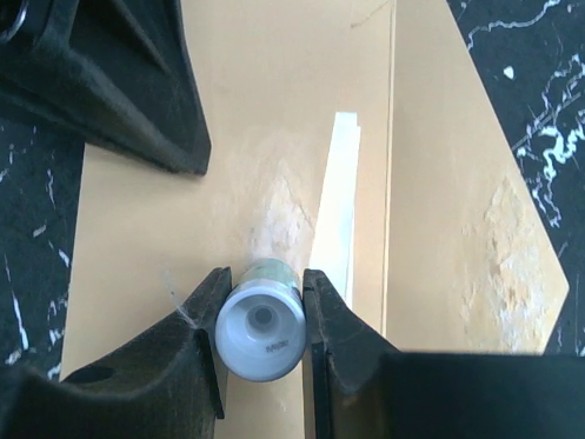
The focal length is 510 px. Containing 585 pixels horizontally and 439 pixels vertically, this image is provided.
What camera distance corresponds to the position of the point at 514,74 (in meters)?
0.20

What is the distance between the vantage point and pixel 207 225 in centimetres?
17.9

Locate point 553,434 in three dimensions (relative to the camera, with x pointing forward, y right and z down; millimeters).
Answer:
(31, 16, 13)

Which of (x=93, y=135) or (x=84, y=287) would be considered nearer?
(x=93, y=135)

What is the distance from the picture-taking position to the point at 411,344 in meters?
0.18

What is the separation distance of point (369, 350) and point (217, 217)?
0.345 ft

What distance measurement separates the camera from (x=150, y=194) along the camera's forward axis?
17.9 centimetres

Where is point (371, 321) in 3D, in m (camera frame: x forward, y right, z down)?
(0.182, 0.028, 0.037)

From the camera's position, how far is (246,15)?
0.623 ft

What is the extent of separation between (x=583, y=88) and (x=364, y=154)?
96mm

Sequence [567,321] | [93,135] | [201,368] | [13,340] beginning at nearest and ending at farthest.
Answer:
1. [201,368]
2. [93,135]
3. [13,340]
4. [567,321]

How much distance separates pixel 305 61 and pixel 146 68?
7.1 centimetres

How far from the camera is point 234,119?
7.28 inches

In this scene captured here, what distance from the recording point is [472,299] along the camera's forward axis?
188mm

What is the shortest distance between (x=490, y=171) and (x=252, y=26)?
0.10 metres

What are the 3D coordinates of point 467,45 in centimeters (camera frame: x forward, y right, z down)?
(20.0, 6.9, -6.9)

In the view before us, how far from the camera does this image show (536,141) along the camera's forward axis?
0.20 m

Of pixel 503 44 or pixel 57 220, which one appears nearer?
pixel 57 220

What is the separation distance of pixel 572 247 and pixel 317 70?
0.391 feet

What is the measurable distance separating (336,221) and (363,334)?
9.4 cm

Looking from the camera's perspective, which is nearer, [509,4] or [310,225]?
[310,225]

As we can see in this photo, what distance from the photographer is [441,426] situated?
3.2 cm

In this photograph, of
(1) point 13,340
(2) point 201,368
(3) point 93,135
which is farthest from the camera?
(1) point 13,340
